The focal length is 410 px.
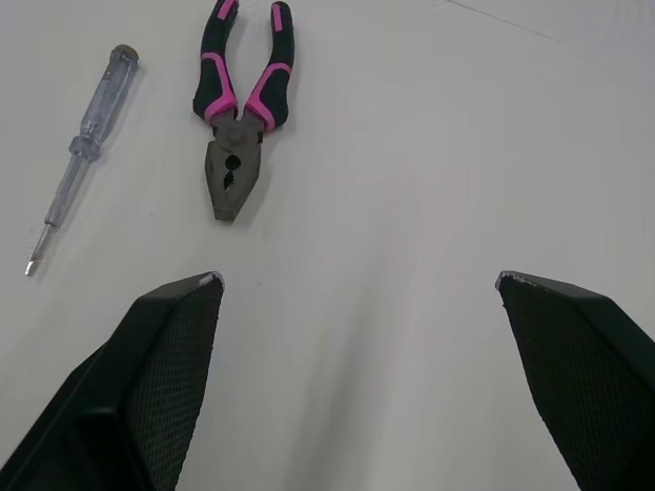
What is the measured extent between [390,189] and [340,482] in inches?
5.69

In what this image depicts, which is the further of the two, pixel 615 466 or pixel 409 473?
pixel 409 473

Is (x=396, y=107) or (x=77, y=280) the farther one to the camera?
(x=396, y=107)

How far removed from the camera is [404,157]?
240 millimetres

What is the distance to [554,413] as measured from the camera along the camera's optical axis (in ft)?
0.257

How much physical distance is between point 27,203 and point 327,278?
0.461 feet

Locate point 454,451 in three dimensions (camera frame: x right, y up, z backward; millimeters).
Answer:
(55, -89, -176)

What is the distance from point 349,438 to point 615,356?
0.133 metres

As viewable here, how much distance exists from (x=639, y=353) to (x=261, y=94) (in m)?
0.201

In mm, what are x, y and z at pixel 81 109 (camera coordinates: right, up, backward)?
(-126, 70, -211)

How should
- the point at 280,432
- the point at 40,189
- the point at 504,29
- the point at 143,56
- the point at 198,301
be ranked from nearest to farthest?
the point at 198,301, the point at 280,432, the point at 40,189, the point at 143,56, the point at 504,29

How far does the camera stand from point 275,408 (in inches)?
6.76

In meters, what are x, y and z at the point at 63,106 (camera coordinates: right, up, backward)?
(-0.135, 0.071, -0.210)

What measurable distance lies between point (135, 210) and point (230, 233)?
46mm

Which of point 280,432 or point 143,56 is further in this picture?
point 143,56

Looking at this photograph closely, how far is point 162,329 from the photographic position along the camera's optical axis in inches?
2.63

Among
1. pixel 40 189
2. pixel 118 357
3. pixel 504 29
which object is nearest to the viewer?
pixel 118 357

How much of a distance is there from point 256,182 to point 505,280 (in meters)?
0.137

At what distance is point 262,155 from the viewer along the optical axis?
0.221 metres

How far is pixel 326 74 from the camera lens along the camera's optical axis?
25.4 cm

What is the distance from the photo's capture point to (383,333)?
0.194m

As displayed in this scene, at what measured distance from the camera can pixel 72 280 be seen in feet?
0.578

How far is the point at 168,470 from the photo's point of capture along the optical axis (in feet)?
0.223
